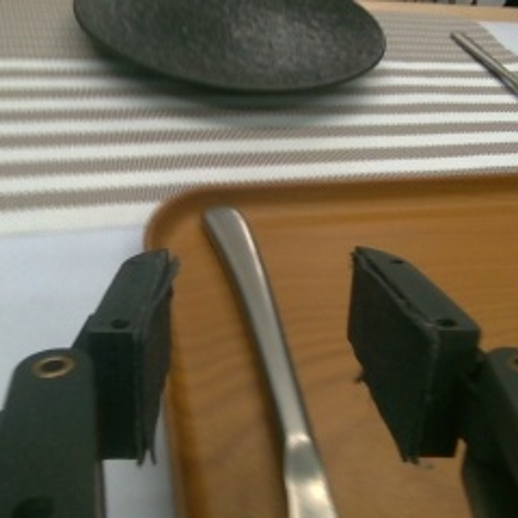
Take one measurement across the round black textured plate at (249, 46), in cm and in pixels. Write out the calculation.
Physical size ≈ 17.9 cm
Edge pixels: (102, 45), (385, 45)
Size in the image = 385 - 102 = 283 px
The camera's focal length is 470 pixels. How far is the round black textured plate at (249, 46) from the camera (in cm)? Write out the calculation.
Depth = focal length × physical size / size in the image = 470 × 17.9 / 283 = 29.7 cm
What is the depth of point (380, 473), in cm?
13.9
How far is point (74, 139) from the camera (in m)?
0.236
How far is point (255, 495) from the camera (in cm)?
13.1
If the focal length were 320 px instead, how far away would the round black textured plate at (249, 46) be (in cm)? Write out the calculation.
Depth = focal length × physical size / size in the image = 320 × 17.9 / 283 = 20.2 cm
